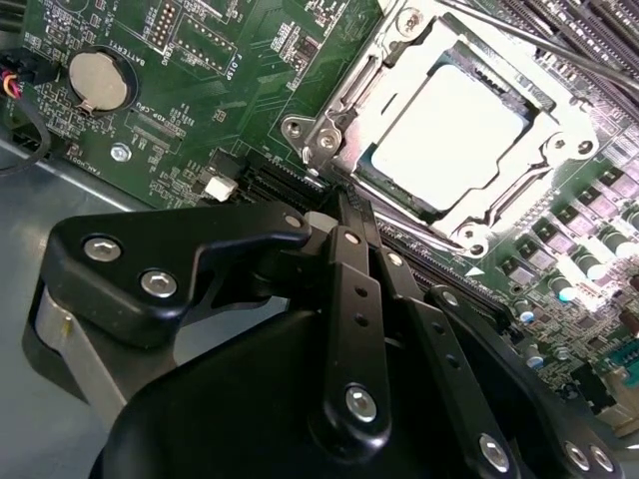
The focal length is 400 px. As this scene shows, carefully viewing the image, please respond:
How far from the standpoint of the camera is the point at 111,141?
0.510 feet

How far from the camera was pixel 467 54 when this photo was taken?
0.425 feet

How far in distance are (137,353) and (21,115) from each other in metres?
0.131

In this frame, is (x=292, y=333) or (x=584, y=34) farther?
(x=584, y=34)

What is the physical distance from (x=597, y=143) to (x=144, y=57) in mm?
169

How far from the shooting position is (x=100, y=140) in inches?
6.11

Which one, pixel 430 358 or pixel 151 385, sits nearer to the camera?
pixel 151 385

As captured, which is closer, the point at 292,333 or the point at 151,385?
the point at 151,385

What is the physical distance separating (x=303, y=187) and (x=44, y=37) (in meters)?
0.105

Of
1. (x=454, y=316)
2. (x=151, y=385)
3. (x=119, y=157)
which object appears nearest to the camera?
(x=151, y=385)

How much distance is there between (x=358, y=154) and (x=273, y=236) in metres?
0.057

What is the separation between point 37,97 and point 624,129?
220 mm

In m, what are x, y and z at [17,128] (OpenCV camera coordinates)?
(-0.113, -0.040, 0.146)

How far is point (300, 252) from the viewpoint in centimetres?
11.2

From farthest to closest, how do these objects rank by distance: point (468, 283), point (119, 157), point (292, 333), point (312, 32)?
point (468, 283), point (119, 157), point (312, 32), point (292, 333)

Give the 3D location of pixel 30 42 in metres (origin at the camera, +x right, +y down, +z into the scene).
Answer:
(-0.101, -0.068, 0.138)

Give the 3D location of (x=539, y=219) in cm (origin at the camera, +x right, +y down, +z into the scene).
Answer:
(9.3, -0.7, 16.5)

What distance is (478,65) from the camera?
13.1 cm

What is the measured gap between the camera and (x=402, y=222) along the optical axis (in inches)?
6.53

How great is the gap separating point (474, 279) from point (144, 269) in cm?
15.2

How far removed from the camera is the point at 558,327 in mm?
197

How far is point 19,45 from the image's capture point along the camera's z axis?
0.455 feet

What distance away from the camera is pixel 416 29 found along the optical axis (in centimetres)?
12.6
